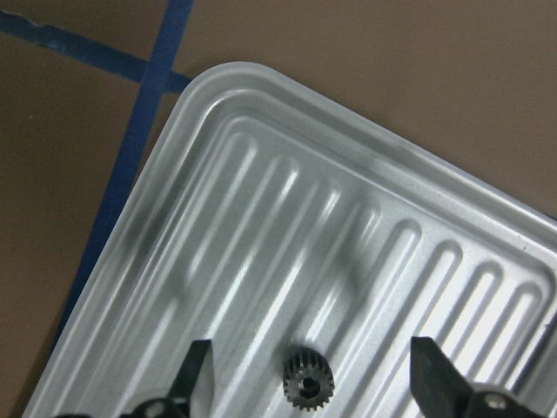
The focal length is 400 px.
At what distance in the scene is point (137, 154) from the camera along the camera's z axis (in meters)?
0.172

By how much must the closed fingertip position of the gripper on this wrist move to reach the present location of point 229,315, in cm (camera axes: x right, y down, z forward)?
(-3.5, -1.2, 1.6)

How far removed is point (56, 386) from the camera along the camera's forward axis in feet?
0.569

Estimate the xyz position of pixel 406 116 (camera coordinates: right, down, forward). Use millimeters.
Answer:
(52, -38, 171)

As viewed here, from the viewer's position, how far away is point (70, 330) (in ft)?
0.544

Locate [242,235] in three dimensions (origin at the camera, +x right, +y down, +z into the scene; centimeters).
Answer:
(-1.8, 1.3, 17.3)

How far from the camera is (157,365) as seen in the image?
0.177 metres

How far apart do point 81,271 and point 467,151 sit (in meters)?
0.175

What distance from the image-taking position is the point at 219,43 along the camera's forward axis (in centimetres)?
16.9

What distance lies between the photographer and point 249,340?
17.6 cm

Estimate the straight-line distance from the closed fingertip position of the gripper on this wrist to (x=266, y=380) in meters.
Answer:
0.031

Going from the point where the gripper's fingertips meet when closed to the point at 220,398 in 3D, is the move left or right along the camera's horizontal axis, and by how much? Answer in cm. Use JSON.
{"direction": "left", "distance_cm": 3.9}

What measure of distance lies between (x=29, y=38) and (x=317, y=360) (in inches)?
7.15

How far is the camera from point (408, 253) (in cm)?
17.4

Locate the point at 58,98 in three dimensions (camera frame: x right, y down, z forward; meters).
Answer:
(-0.095, -0.046, 0.170)

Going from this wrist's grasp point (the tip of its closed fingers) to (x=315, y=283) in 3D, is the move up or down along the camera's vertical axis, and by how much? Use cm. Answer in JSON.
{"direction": "up", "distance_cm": 2.7}

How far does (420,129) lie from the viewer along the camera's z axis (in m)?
0.172

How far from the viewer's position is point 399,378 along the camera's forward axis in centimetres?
17.8

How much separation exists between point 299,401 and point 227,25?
159 mm

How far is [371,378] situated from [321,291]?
0.148ft

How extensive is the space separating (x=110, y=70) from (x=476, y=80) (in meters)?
0.155

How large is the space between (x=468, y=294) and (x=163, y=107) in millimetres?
154
